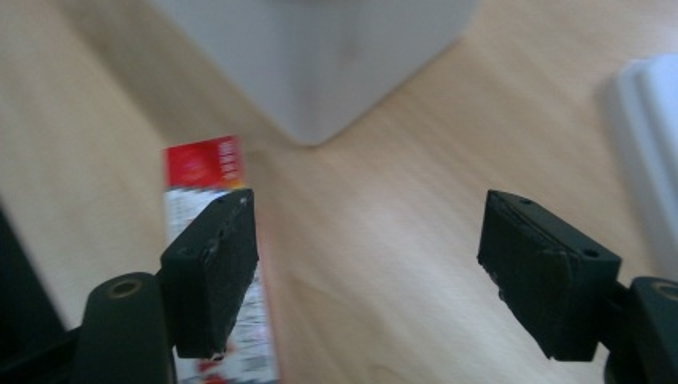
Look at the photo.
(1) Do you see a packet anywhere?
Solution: Yes
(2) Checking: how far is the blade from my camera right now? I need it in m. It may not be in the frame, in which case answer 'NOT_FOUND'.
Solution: NOT_FOUND
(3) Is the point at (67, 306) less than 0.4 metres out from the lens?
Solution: Yes
